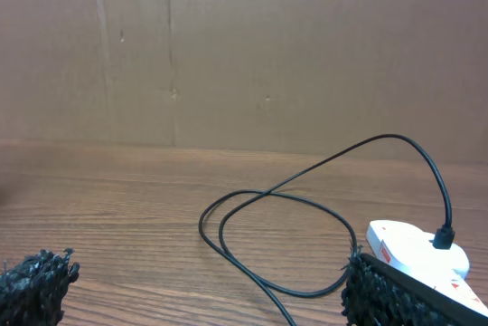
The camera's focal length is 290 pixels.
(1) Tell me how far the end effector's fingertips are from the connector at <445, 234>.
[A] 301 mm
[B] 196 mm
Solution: A
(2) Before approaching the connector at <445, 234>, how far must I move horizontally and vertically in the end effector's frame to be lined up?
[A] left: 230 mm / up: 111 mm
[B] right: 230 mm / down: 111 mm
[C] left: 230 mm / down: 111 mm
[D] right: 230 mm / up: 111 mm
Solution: B
